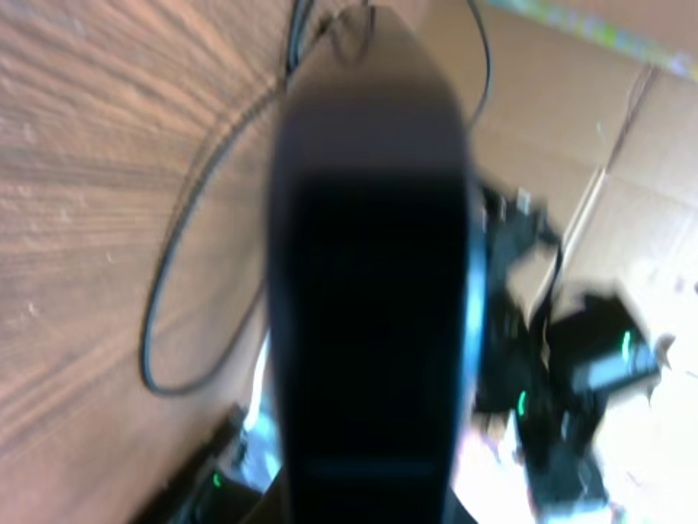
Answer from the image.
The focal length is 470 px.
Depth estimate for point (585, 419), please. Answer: 13.3 inches
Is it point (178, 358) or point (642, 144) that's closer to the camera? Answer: point (178, 358)
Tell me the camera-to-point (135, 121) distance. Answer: 7.8 inches
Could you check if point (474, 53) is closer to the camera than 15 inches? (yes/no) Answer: no
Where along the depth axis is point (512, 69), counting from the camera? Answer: 35.3 inches
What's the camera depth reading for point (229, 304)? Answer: 16.6 inches
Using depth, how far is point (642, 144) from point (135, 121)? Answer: 37.7 inches
